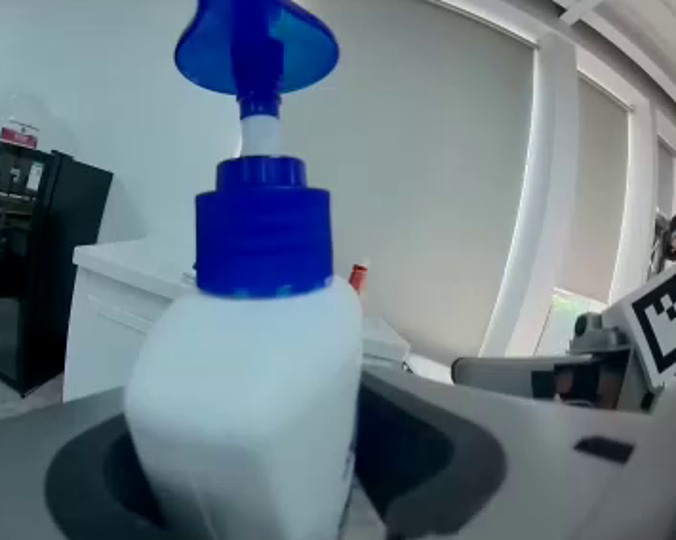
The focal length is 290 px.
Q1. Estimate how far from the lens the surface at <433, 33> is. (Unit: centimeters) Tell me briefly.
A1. It's 135.3 cm away.

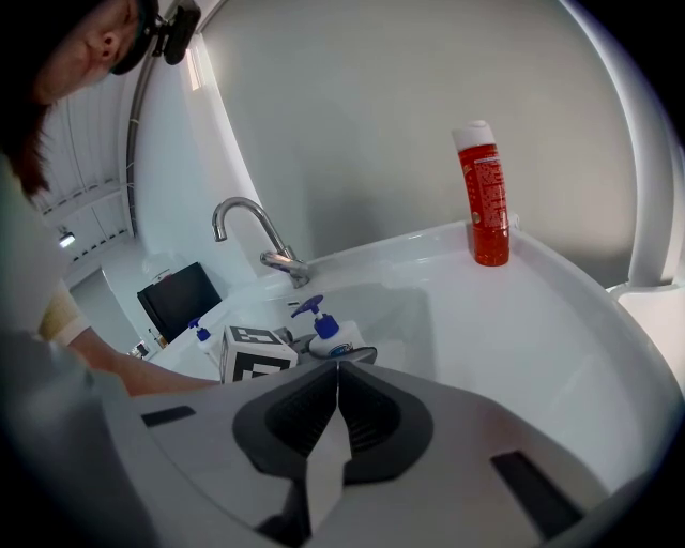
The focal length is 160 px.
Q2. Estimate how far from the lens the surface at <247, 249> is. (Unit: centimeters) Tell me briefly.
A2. It's 56.2 cm away.

